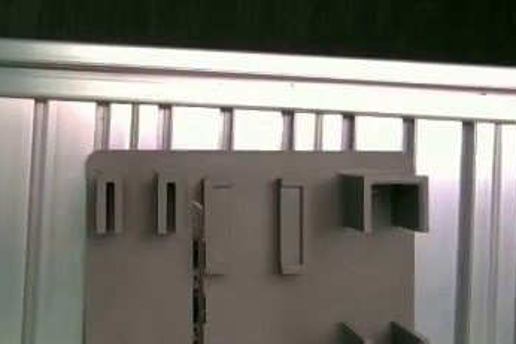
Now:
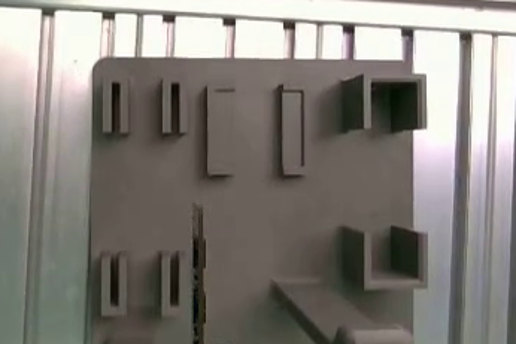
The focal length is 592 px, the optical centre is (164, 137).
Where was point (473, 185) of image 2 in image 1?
[475, 278]
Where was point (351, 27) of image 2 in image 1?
[351, 115]
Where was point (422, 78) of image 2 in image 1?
[424, 180]
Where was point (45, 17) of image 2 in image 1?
[38, 104]
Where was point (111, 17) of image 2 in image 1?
[105, 105]
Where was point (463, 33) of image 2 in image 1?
[465, 121]
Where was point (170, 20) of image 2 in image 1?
[166, 107]
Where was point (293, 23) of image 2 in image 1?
[291, 111]
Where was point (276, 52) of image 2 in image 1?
[275, 143]
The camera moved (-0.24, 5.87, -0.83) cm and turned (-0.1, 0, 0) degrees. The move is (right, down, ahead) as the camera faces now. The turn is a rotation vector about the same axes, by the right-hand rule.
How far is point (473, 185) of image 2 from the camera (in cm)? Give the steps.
Match in image 1: (475, 278)
Lens distortion: small
With the camera's turn undone = (475, 278) rotated by (0.1, 0, 0) degrees = (475, 277)
Shift in y = 277 - 185 = 92 px
Pixels from centre = 277 - 137 = 140 px
Depth = (focal length * move down - pixels from centre * move ahead) / shift = (592 * 5.87 - 140 * (-0.83)) / 92 = (3475.04 - (-116.2)) / 92 = 3591.24 / 92 = 39.0 cm
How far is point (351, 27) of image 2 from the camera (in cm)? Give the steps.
Match in image 1: (351, 115)
Lens distortion: small
With the camera's turn undone = (351, 115) rotated by (0.1, 0, 0) degrees = (351, 114)
Shift in y = 114 - 27 = 87 px
Pixels from centre = 114 - 137 = -23 px
Depth = (focal length * move down - pixels from centre * move ahead) / shift = (592 * 5.87 - (-23) * (-0.83)) / 87 = (3475.04 - 19.09) / 87 = 3455.95 / 87 = 39.7 cm
